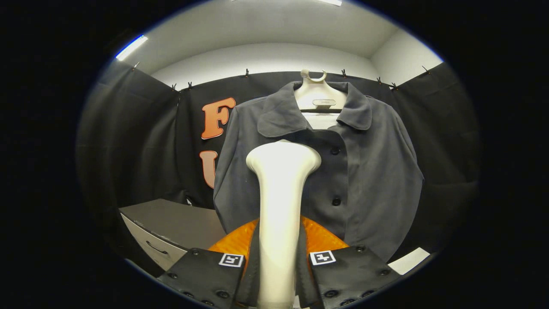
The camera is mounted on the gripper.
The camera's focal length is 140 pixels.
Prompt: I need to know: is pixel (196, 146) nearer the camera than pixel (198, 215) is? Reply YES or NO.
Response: NO

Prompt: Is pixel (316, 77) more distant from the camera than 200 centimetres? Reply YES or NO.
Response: NO

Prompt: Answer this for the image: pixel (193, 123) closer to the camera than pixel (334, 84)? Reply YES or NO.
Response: NO

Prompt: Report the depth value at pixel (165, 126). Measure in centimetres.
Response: about 89.1 centimetres

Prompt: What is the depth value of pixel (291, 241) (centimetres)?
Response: about 9.1 centimetres

